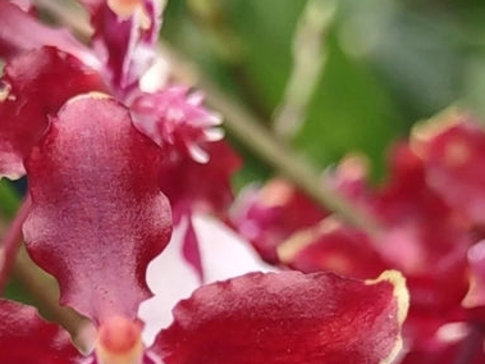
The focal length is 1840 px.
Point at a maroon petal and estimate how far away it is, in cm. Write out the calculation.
Position in the image: (287, 327)
Edge pixels: (156, 340), (405, 314)
Span in the image = √((405 - 156)² + (340 - 314)²) = 250 px
True span ≈ 1.4 cm
Depth = focal length · true span / span in the image = 1840 · 1.4 / 250 = 10.3 cm
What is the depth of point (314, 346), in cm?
10.1
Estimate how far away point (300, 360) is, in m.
0.10
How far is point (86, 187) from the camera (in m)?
0.10
